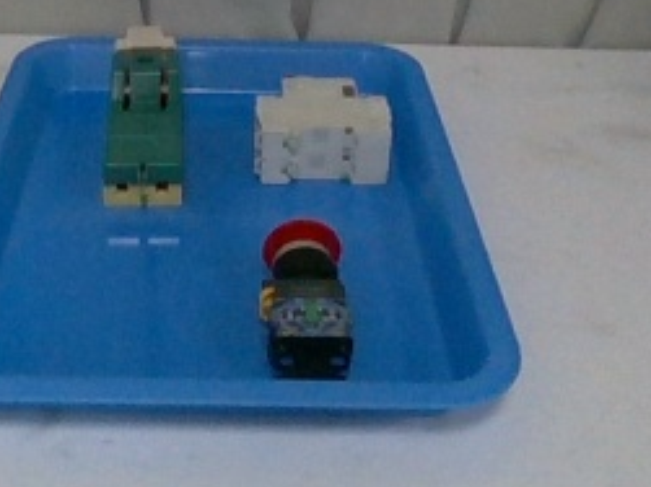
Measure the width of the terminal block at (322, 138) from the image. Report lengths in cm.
I'd put it at 7.5 centimetres.
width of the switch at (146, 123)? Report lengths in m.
0.043 metres, roughly.
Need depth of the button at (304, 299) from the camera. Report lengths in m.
About 0.459 metres.
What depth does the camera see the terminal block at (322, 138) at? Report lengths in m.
Around 0.583 metres.
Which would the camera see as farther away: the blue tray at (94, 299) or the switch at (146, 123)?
The switch, I'd say.
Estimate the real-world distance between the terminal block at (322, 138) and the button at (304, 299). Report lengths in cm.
About 14.4 centimetres apart.
